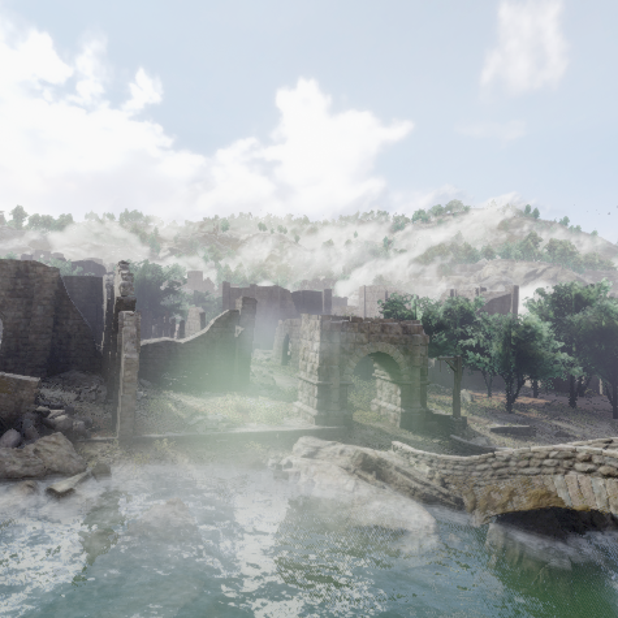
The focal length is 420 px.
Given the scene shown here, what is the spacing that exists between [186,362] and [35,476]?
53.7 feet

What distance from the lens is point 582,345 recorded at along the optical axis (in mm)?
41218

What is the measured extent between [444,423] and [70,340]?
24.8m

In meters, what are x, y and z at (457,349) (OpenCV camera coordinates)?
(12.36, 3.40, 36.71)

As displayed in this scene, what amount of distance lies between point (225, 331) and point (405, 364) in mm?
13745

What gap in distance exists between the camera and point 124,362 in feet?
58.1

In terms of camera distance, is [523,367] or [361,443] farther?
[523,367]

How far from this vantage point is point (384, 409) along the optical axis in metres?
27.0

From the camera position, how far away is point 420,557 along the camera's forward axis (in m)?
14.7

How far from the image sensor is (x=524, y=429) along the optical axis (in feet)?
98.8

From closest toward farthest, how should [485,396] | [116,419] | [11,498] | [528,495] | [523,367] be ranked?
[11,498] < [528,495] < [116,419] < [523,367] < [485,396]

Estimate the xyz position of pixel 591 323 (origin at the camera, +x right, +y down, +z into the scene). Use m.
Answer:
(26.05, 1.30, 41.41)

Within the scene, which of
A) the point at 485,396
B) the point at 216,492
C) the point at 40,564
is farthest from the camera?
the point at 485,396

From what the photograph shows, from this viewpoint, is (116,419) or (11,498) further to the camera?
(116,419)

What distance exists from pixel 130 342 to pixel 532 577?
57.8ft

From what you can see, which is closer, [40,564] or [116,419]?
[40,564]

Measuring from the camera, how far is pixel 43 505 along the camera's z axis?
13.2 m

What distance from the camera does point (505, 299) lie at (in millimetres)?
58479

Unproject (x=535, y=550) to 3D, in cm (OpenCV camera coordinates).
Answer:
(757, 819, 1522)

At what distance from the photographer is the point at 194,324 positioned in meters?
44.4

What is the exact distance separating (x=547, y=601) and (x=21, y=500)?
1682 cm

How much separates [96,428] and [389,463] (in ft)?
42.7

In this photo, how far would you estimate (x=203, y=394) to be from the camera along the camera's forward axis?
2693 centimetres
